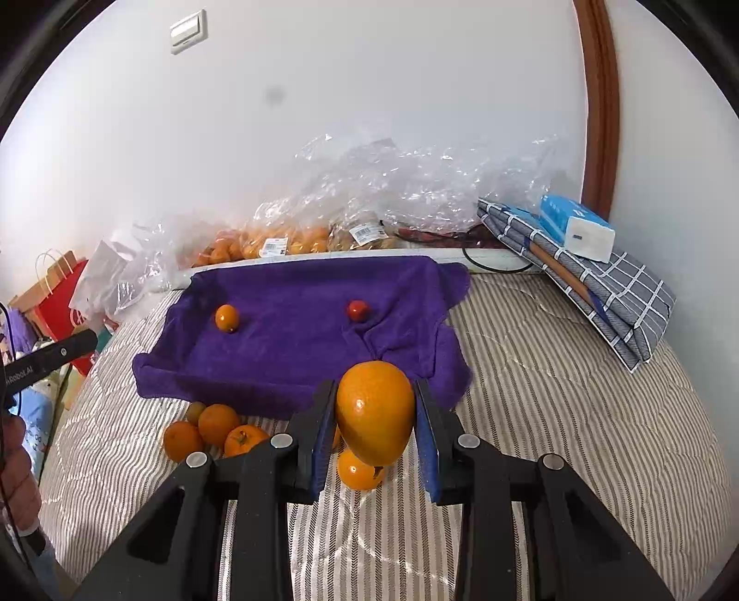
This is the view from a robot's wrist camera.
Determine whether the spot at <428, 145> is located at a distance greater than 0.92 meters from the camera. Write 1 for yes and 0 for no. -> 0
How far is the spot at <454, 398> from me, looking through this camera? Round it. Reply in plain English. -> I'd estimate 0.22 meters.
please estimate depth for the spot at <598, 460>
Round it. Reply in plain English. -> 0.16 meters.
